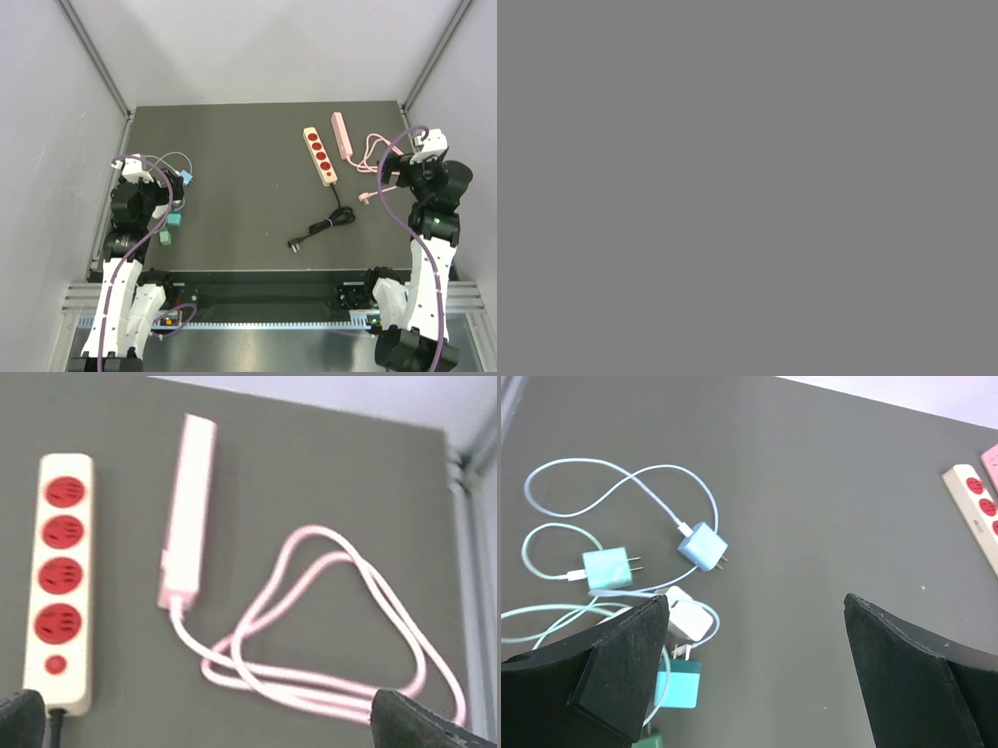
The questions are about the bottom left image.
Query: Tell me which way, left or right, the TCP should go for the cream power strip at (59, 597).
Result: left
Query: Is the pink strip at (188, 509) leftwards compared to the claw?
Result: Yes.
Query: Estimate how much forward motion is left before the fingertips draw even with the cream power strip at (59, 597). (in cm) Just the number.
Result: 22.0
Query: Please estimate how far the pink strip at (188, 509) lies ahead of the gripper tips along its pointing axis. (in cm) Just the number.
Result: 30.4
